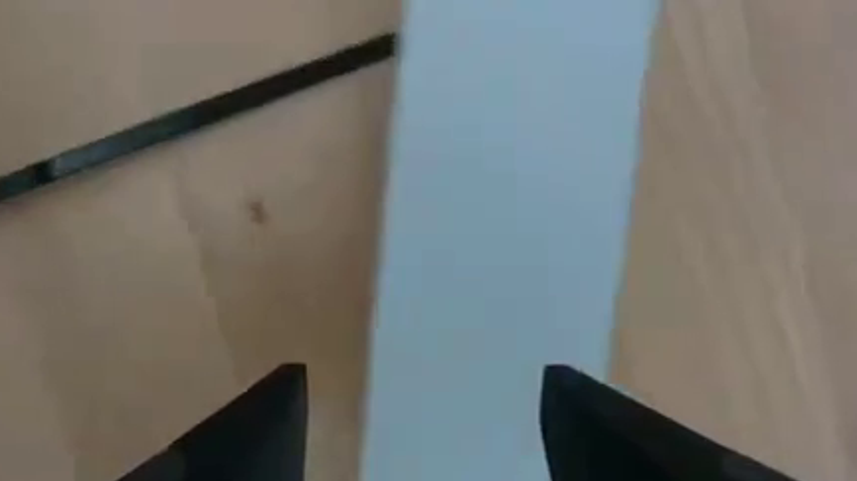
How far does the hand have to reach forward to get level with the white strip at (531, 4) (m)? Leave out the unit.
0.050
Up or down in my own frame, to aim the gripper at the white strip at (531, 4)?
up
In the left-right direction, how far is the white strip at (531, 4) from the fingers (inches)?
right 0.9
